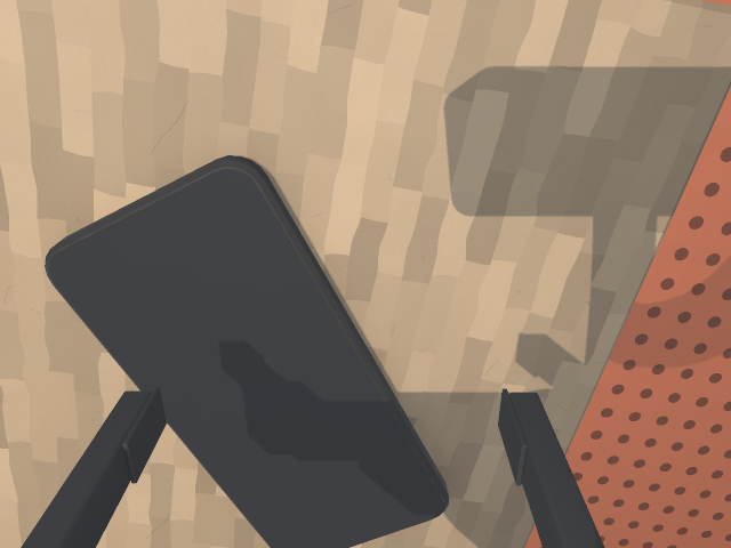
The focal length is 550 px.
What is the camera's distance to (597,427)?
0.975 metres

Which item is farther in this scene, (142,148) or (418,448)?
(418,448)

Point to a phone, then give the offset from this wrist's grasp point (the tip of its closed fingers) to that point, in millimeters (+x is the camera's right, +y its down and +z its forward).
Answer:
(251, 357), offset (-27, -5, 41)

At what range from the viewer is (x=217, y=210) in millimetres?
151

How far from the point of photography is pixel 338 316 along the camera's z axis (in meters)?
0.166

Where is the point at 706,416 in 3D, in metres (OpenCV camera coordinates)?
(0.596, 0.249, 0.964)

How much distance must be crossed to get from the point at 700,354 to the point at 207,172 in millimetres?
979

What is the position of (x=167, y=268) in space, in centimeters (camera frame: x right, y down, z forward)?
(-5.7, -0.1, 15.9)

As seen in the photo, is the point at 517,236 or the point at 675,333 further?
the point at 675,333

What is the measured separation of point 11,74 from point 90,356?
8.8 cm

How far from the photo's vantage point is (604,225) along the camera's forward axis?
6.38 inches

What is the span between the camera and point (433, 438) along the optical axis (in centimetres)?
19.7

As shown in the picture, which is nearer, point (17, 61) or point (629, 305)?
point (17, 61)

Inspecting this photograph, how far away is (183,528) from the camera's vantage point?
8.54 inches

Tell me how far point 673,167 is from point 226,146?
12.5cm

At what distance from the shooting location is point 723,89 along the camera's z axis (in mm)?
146

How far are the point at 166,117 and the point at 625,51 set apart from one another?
0.398ft

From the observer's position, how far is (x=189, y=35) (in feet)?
0.458
